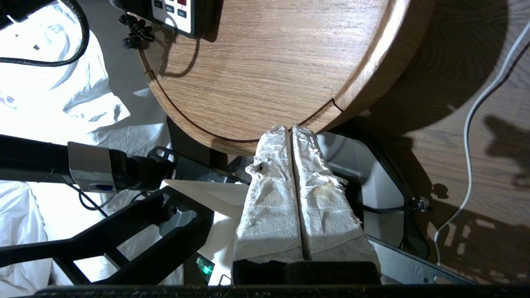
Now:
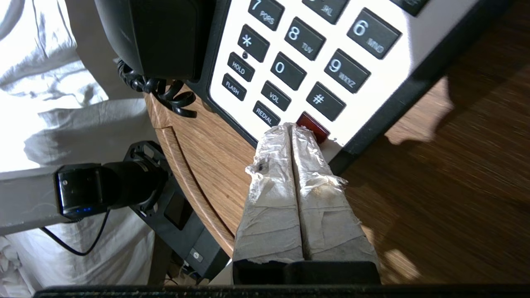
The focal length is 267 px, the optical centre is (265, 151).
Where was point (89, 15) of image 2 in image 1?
[121, 64]
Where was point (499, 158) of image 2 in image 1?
out of view
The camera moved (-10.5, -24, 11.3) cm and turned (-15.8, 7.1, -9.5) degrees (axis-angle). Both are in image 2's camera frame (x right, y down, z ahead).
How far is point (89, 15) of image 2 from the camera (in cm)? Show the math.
Match in image 1: (121, 64)
Lens distortion: small
Without the rotation = (121, 64) rotated by (15.8, -7.1, 9.5) degrees = (73, -74)
Parallax in y = -74 − 15 = -89 px
Pixels from centre = -74 − 151 = -225 px
Depth = (focal length × move down − pixels from centre × move ahead) / parallax = (267 × (-24) − (-225) × 11.3) / (-89) = (-6408 − (-2542.5)) / (-89) = -3865.5 / (-89) = 43.4 cm
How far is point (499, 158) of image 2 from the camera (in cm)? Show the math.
Match in image 1: out of view, so can't triangulate
Depth ≈ 10.3 cm
